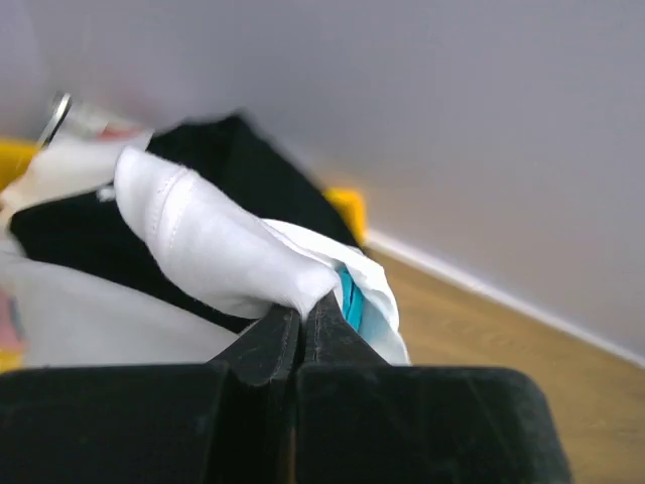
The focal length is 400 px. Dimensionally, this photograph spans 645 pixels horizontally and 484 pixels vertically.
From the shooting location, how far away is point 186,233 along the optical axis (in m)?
0.128

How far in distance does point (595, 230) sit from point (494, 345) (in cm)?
28.9

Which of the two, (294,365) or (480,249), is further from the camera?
(480,249)

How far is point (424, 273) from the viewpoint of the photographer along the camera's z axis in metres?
0.612

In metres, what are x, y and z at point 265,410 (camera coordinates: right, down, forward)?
(-0.007, 0.020, 0.047)

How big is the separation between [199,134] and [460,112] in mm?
252

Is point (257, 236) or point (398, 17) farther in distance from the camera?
point (398, 17)

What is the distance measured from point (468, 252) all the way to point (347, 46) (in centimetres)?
34.8

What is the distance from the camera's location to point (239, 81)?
1.123 ft

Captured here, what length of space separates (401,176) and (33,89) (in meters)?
0.386

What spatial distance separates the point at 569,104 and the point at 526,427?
1.063 feet

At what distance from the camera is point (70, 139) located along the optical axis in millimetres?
401

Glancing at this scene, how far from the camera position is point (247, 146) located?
38.0cm

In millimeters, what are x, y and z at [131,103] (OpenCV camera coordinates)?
(-201, -150, 406)

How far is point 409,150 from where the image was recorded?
1.230 ft

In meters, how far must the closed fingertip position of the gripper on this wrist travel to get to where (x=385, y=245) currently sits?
0.436

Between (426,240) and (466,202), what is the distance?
0.112m

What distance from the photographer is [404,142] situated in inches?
14.42

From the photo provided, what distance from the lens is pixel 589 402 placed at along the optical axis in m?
0.734

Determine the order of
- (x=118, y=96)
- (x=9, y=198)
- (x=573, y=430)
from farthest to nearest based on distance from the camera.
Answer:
(x=573, y=430) > (x=118, y=96) > (x=9, y=198)

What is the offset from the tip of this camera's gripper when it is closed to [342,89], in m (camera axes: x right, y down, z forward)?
(0.020, -0.147, 0.174)

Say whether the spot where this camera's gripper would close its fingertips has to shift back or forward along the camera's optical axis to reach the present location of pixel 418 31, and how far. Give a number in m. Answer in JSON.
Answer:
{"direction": "forward", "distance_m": 0.111}

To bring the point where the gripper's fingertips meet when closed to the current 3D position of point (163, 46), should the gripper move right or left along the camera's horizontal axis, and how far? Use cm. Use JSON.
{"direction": "left", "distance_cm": 12.9}

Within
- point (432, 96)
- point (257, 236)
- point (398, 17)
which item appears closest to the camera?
point (257, 236)

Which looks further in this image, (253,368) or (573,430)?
(573,430)

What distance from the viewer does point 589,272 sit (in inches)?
20.11

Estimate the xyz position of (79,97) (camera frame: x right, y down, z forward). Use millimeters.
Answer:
(-264, -161, 419)
